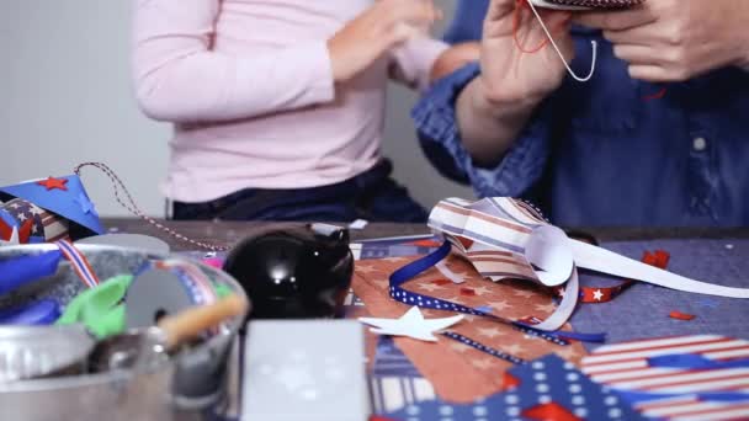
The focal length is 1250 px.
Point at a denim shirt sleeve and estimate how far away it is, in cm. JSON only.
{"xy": [457, 155], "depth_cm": 151.9}
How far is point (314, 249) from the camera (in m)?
0.946
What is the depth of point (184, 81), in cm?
141.8
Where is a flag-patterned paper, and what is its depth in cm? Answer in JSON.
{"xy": [472, 328], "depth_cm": 97.2}
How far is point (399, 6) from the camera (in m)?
1.460
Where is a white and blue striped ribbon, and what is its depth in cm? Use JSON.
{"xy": [79, 264], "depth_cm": 90.1}
